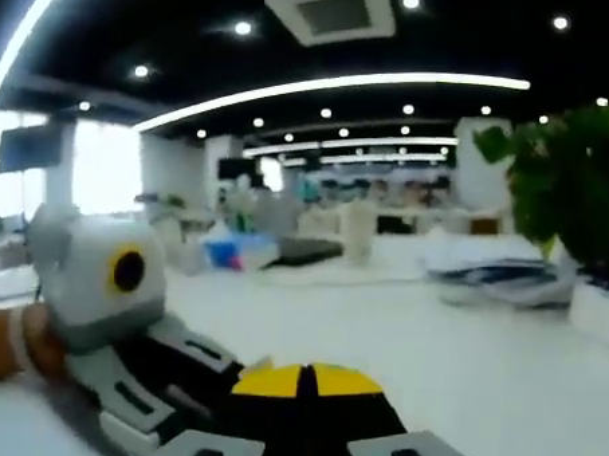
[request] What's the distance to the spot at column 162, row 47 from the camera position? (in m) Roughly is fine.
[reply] 2.65
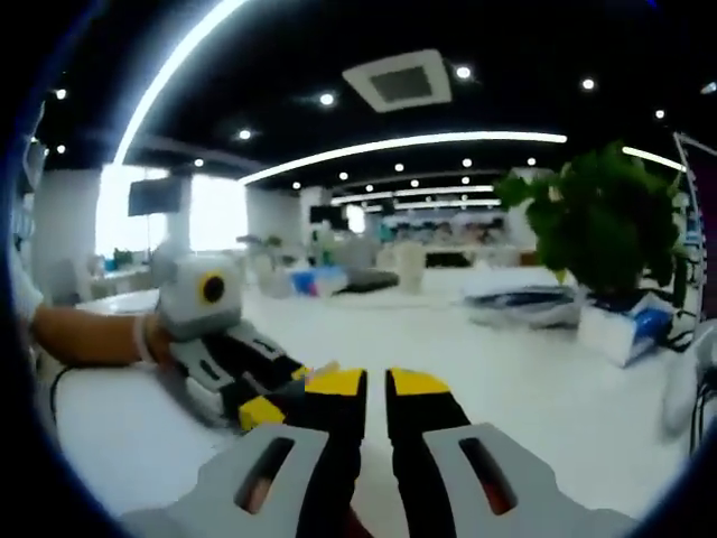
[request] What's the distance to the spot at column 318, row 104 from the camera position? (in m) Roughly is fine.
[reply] 2.76
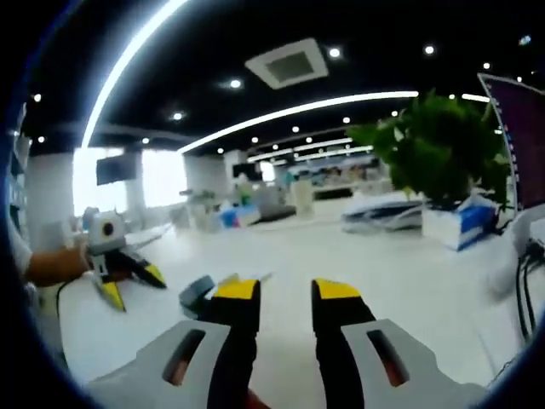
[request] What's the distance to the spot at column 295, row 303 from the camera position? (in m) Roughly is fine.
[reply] 0.17
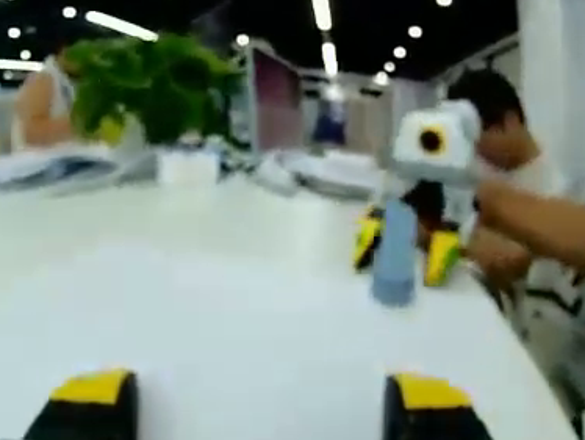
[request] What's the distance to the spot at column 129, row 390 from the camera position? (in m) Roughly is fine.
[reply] 0.09
